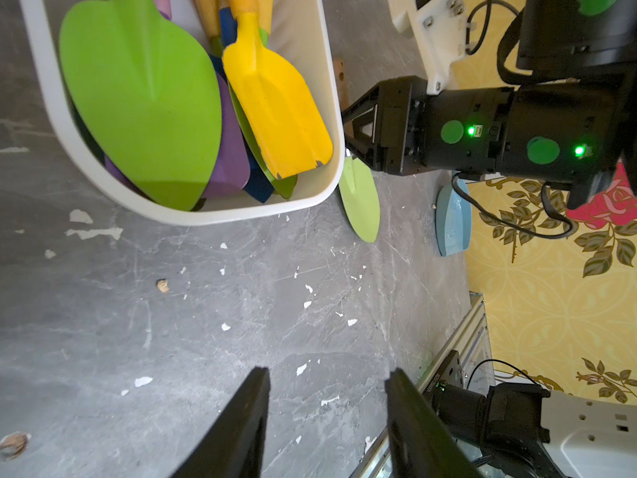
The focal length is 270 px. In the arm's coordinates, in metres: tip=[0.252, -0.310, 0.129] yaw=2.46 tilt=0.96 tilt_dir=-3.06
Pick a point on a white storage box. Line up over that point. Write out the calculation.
White storage box: pixel (298, 42)
Spot straight below the gripper: (192, 330)
Gap right in the picture: about 0.057 m
Gap up in the picture: about 0.211 m
Picture right, in the arm's axes = (cos(yaw), sin(yaw)) = (cos(2.46), sin(2.46)) = (-0.777, 0.630)
Picture up, in the arm's axes = (-sin(yaw), cos(yaw)) = (-0.630, -0.777)
Move = gap right * picture right + gap up * picture up = 0.057 * (-0.777, 0.630) + 0.211 * (-0.630, -0.777) = (-0.177, -0.128) m
Goal = tip + move = (0.252, -0.310) + (-0.177, -0.128) = (0.075, -0.438) m
Length of the move = sqrt((-0.177)^2 + (-0.128)^2) = 0.218 m
Lined up before moving (within 0.02 m)? 0.218 >= 0.02, so no
